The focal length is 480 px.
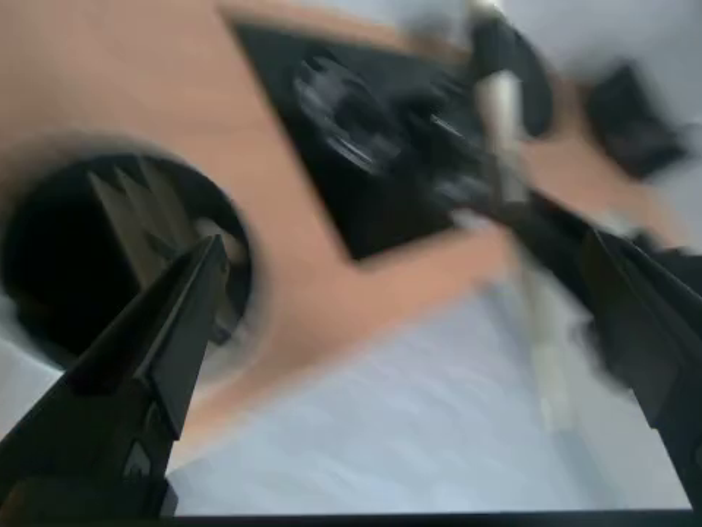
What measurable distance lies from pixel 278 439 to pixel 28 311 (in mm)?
1248

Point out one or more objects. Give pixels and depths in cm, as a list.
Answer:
- holder (50, 249): 22.1 cm

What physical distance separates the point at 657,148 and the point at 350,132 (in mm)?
1274

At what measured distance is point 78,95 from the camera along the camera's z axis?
485 millimetres

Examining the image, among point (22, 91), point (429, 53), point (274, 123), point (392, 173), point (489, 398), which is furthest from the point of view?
point (489, 398)

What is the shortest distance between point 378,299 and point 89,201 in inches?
18.19

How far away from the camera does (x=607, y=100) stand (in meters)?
1.616

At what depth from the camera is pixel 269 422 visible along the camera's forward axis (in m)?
1.338

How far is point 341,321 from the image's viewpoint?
60.1 centimetres

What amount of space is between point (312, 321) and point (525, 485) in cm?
173.0

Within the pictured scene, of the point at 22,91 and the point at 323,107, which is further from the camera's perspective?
the point at 323,107

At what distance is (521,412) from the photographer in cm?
201.0

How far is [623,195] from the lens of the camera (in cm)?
161.5

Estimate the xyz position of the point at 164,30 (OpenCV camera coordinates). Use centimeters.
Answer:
(-23.4, -29.3, 60.8)

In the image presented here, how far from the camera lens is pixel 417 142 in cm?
89.5

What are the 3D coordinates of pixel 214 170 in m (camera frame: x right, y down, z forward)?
(-0.158, -0.108, 0.561)

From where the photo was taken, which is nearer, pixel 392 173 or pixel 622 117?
pixel 392 173

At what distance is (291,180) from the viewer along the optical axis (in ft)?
2.106
